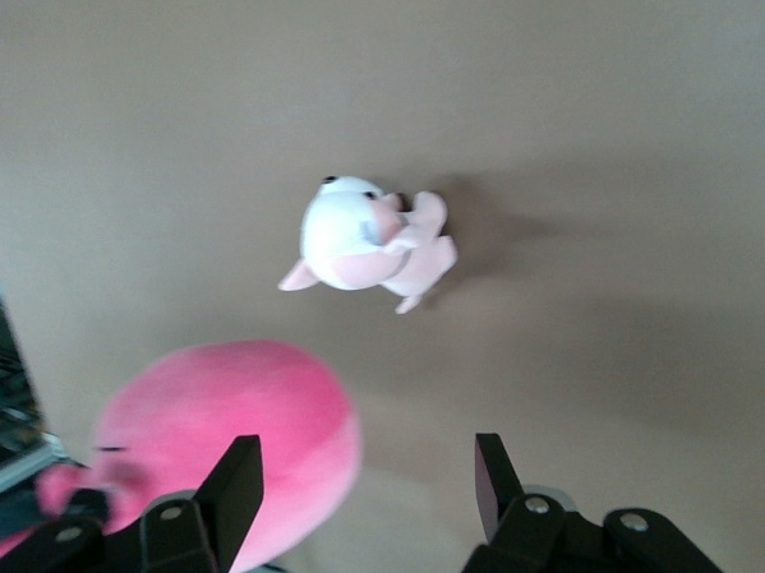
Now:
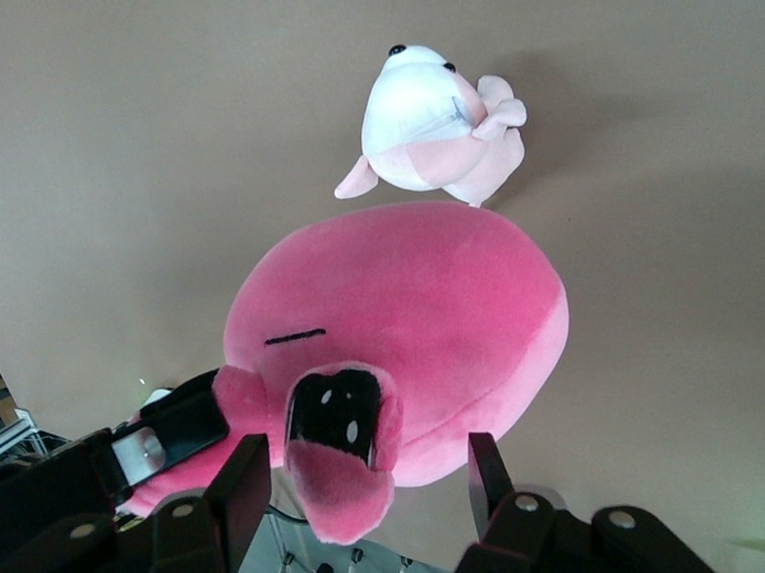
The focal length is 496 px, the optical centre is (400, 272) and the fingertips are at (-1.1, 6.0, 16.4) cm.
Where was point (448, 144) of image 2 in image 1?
[360, 259]
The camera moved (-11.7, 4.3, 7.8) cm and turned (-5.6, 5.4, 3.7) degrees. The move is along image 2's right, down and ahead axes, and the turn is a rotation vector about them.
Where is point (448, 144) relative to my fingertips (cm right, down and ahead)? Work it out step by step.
In image 1: (360, 259)
Lens distortion: small
With the camera's turn undone = (360, 259) rotated by (5.6, -5.4, -3.7) degrees = (310, 214)
Parallax in x = 310 − 448 = -138 px
Pixels from centre = 310 − 400 = -90 px
Depth = (focal length × move right − pixels from centre × move ahead) ÷ parallax = (496 × (-11.7) − (-90) × 7.8) ÷ (-138) = (-5803.2 − (-702)) ÷ (-138) = -5101.2 ÷ (-138) = 37.0 cm
Right of the camera = (x − centre x) × depth ÷ focal length = (448 − 400) × 37.0 ÷ 496 = 3.6 cm
Down from the camera = (y − centre y) × depth ÷ focal length = (144 − 272) × 37.0 ÷ 496 = -9.5 cm
From the fingertips = (right, down, depth) − fingertips = (3.6, -9.5, 37.0) − (-1.1, 6.0, 16.4) = (4.7, -15.5, 20.6) cm
If I closed now, would that point be between the fingertips? no
